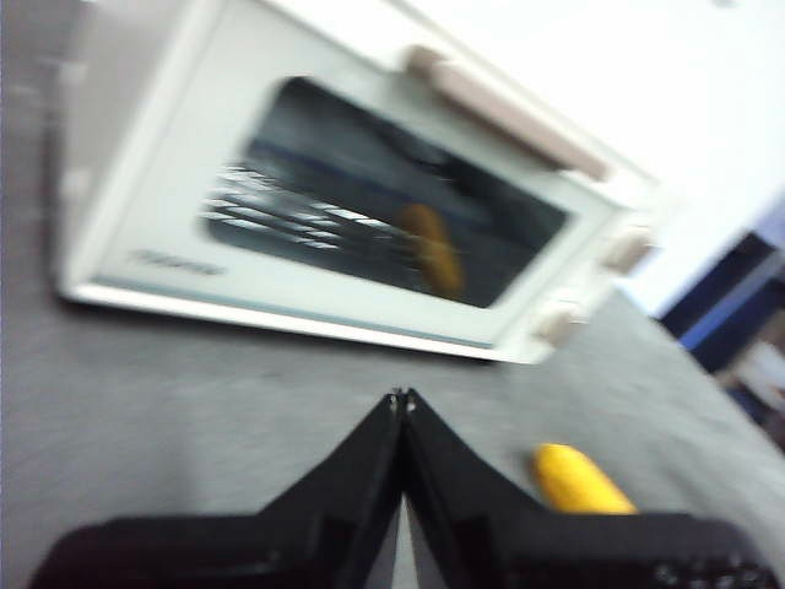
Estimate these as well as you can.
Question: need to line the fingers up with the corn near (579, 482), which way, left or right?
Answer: I'd say right.

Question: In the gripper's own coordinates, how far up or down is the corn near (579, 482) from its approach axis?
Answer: That's 177 millimeters down, gripper frame.

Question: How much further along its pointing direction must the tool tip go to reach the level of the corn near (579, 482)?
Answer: About 201 millimeters along the axis.

